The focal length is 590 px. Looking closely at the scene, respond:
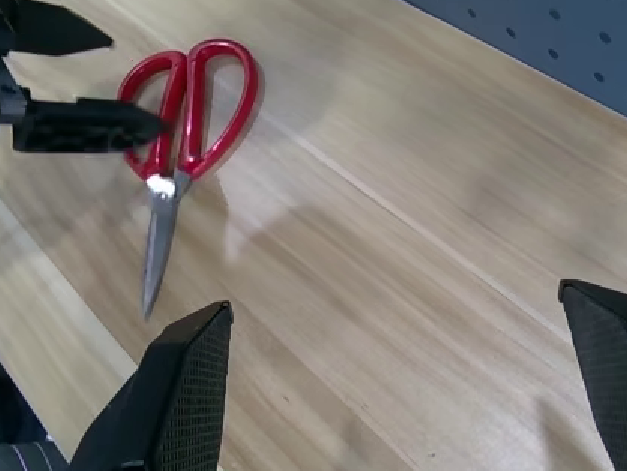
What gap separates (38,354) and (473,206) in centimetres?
23.2

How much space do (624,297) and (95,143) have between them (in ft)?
0.878

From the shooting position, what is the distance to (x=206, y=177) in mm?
325

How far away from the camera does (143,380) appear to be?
96mm

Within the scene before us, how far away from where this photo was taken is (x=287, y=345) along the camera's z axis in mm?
271

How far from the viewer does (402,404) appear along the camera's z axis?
0.792 feet

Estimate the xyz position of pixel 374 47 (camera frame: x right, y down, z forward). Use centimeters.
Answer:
(3.3, -10.0, 32.2)

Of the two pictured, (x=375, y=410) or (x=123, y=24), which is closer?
(x=375, y=410)

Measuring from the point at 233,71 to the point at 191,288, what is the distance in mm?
129

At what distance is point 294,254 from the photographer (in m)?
0.290

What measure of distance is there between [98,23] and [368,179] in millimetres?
225

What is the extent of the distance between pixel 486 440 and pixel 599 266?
87 mm

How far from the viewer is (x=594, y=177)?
253 mm

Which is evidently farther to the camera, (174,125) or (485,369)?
(174,125)

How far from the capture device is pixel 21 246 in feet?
1.138

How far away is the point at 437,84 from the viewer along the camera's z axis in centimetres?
30.0

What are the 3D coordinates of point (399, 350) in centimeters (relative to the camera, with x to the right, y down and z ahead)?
(3.8, 5.0, 25.3)

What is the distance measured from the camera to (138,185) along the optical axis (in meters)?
0.336

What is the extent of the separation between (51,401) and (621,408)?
278 mm

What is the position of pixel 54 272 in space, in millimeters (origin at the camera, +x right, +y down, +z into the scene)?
(-139, 21, 332)

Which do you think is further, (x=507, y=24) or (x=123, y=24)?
(x=123, y=24)
